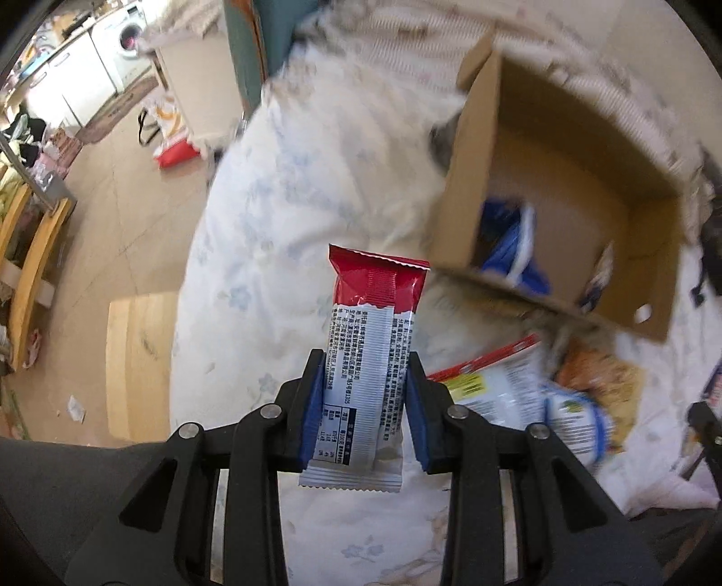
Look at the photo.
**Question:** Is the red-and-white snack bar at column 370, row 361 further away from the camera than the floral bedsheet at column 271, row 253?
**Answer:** Nope

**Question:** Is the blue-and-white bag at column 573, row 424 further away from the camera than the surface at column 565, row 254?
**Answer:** Nope

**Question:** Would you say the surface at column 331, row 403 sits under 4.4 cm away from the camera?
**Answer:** Nope

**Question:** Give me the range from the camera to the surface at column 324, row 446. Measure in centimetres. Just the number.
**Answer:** 9.8

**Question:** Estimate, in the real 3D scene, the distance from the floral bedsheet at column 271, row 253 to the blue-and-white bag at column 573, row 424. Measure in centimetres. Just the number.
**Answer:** 28.1

